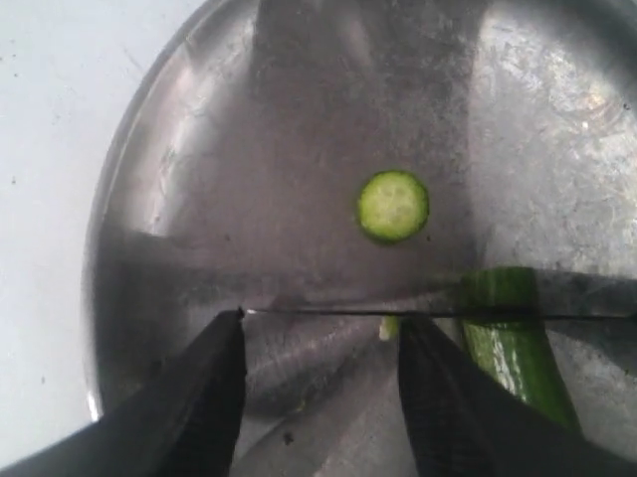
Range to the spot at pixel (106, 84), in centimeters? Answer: Somewhere near 15.8 centimeters.
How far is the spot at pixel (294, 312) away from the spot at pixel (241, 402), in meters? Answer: The distance is about 0.042 meters.
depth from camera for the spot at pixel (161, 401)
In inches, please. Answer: 3.1 inches or so.
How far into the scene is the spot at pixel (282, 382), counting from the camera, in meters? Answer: Close to 0.147 meters.
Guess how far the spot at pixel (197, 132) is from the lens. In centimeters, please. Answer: The depth is 15.9 centimeters.
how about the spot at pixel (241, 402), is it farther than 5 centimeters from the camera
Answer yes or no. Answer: yes
